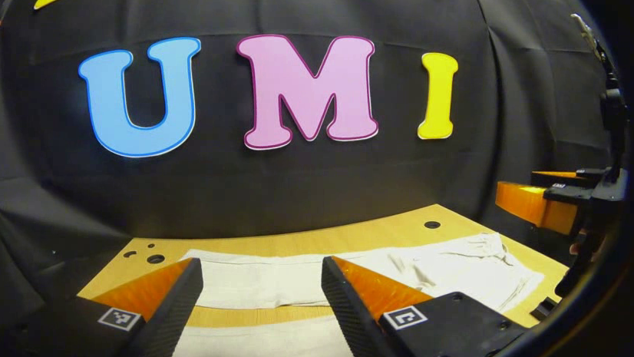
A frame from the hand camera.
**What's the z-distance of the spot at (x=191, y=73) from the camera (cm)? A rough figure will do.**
43 centimetres

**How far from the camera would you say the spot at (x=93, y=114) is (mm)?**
384 millimetres

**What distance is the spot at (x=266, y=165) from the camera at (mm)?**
571 millimetres

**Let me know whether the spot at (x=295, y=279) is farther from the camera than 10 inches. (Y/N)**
Y

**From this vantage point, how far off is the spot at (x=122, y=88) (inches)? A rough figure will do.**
15 inches

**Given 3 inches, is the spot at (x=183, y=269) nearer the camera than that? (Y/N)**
N

